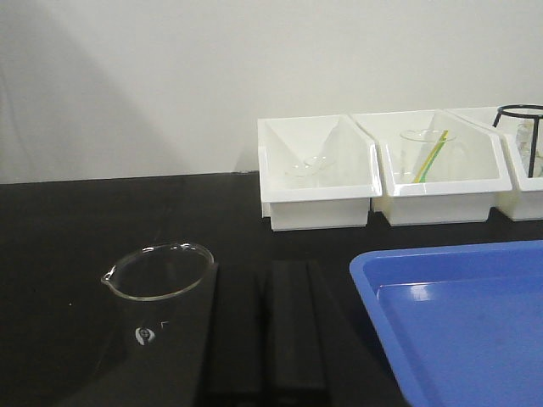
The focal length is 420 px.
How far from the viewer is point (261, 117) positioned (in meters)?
0.764

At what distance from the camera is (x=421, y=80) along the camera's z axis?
0.755 m

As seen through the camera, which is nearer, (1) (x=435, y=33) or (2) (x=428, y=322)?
(2) (x=428, y=322)

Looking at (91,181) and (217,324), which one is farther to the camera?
(91,181)

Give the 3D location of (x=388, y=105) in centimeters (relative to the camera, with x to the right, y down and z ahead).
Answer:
(23.5, -14.8, 76.9)

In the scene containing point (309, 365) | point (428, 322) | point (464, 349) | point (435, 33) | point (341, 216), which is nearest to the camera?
point (309, 365)

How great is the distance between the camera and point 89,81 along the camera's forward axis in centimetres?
72.9

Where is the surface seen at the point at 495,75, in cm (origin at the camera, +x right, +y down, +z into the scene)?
(42.6, -20.0, 76.1)

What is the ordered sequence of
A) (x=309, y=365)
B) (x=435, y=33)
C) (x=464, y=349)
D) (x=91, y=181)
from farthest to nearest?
(x=91, y=181) > (x=435, y=33) > (x=464, y=349) > (x=309, y=365)

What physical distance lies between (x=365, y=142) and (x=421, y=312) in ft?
0.765

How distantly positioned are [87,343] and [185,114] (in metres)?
0.461

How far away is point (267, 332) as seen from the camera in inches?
3.28

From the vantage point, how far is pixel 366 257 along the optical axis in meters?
0.438

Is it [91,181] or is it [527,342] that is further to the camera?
[91,181]

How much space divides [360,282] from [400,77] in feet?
1.573

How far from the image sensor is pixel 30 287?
0.478 m

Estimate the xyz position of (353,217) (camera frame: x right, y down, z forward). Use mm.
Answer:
(125, 41, 557)

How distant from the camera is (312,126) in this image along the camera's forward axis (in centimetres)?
71.6

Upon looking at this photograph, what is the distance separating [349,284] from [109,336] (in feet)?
0.795

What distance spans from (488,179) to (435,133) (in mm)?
155

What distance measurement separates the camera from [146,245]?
548 mm

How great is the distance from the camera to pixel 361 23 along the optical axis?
713 millimetres

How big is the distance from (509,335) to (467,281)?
8.0 cm
